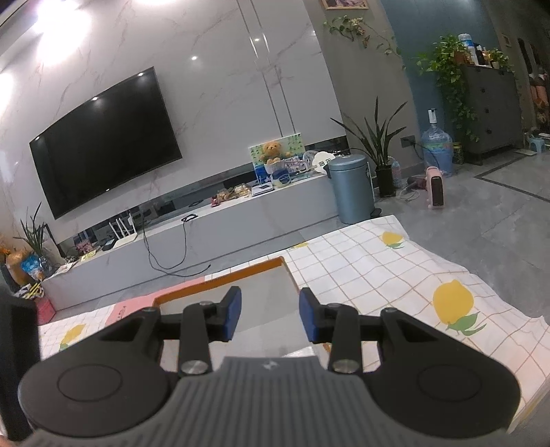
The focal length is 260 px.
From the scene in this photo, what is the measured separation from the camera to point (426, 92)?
165.3 cm

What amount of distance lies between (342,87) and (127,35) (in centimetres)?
160.8

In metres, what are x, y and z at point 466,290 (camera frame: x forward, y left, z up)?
(0.301, -0.295, -0.088)

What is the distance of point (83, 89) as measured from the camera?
1.244 meters

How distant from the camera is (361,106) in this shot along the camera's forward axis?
65.57 inches

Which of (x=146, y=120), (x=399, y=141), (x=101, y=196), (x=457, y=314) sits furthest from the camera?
(x=399, y=141)

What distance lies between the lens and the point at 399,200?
1.562 meters

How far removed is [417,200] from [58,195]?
2.519m

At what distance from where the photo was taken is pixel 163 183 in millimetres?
1628

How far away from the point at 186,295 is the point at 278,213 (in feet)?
4.078

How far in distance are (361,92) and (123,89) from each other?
165.3cm

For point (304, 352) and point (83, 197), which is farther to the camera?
point (83, 197)

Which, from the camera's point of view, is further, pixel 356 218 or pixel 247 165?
pixel 247 165

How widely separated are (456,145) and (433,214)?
112.4 centimetres

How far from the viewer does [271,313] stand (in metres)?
0.388

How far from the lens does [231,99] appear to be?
151.5 centimetres

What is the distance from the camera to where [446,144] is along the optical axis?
1590 mm

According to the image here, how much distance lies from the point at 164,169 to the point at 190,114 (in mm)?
407

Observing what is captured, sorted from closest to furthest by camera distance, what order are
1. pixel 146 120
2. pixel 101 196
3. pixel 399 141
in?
pixel 146 120 → pixel 101 196 → pixel 399 141

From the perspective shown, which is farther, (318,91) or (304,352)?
(318,91)

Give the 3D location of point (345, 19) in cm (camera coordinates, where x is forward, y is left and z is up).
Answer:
(140.2, -56.7, 162.3)

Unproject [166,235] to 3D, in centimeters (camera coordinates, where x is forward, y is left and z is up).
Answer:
(149.2, 64.4, -1.9)

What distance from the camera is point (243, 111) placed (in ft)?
5.118
